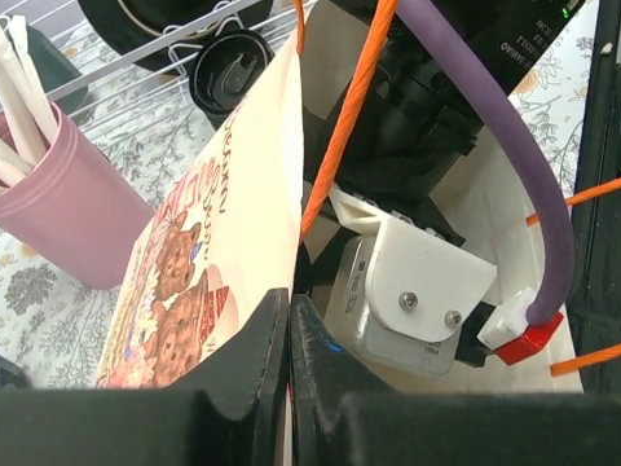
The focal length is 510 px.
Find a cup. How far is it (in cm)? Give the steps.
Position in the image: (73, 209)
Edges: (36, 250), (110, 166)
Size in pixels = √((110 − 36)² + (250 − 166)²) = 112 px
Real size ≈ 9.7 cm
Distance from the camera = focal length × real size ÷ size in pixels = 510 × 9.7 ÷ 112 = 44.2 cm
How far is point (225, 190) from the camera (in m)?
0.21
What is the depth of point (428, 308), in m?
0.16
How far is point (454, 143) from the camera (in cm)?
21.1
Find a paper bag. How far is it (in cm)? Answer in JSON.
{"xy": [219, 245], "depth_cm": 20.1}
